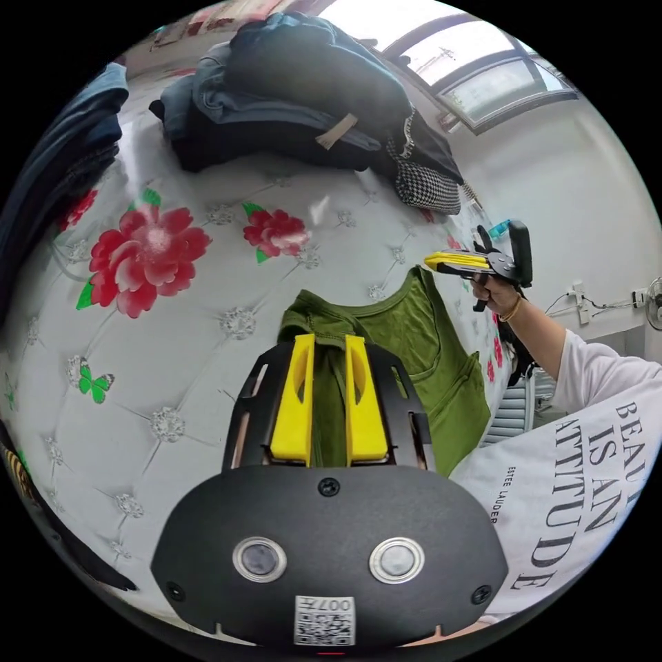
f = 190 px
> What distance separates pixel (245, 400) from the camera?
Along the camera's viewing axis, pixel (245, 400) is 7.6 centimeters out.
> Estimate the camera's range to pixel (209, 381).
Pixel (209, 381) is at a depth of 15.7 centimeters.
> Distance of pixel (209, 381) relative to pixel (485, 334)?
The 3D distance between pixel (485, 334) and pixel (209, 381) comes to 71.7 centimeters.
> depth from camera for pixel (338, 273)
Pixel (338, 273) appears at a camera distance of 25.2 centimeters.
